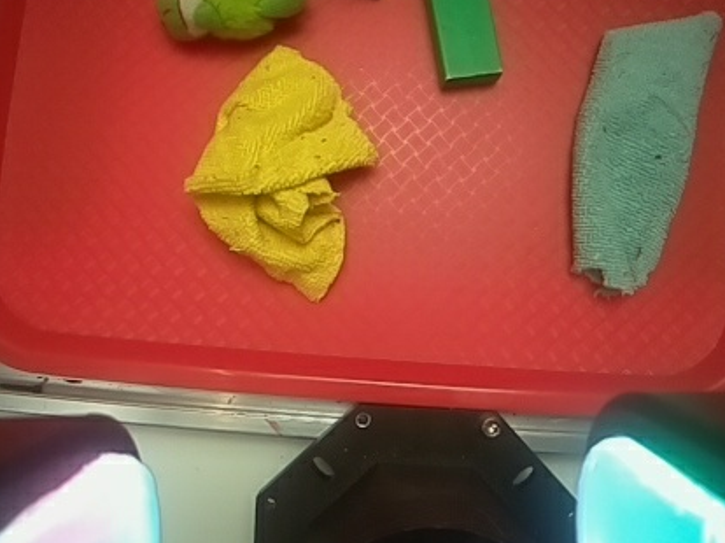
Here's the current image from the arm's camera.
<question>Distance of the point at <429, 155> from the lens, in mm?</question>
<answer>Approx. 288 millimetres.</answer>
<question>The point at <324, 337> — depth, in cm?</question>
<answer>Approx. 28.6 centimetres.</answer>
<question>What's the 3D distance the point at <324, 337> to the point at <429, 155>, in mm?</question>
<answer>Approx. 105 millimetres.</answer>
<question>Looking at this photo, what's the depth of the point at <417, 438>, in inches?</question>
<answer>Approx. 10.6 inches.</answer>
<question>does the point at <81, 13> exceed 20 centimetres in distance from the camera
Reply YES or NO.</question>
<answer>YES.</answer>
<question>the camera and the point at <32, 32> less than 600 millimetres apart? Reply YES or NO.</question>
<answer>YES.</answer>
